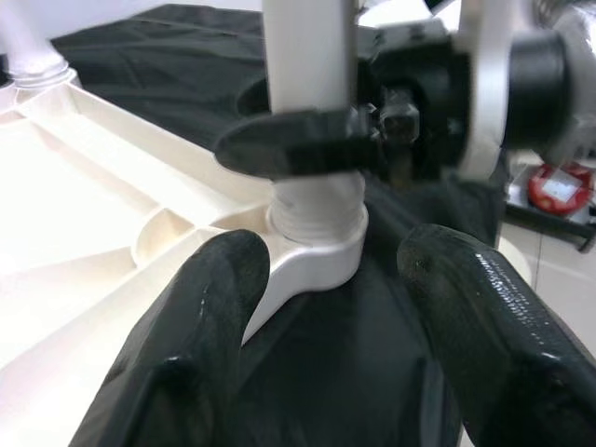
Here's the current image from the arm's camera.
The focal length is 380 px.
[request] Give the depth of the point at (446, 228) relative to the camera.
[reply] Looks like 9.0 centimetres.
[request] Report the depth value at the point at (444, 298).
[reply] About 7.2 centimetres from the camera.
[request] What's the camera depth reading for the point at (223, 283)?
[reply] It's 7.1 centimetres away.
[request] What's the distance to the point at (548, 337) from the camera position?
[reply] Close to 5.5 centimetres.
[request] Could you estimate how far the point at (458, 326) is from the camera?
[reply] 6.5 centimetres, roughly.
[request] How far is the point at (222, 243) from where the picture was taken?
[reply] 8.8 centimetres, roughly.
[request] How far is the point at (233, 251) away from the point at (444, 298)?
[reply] roughly 4.5 centimetres
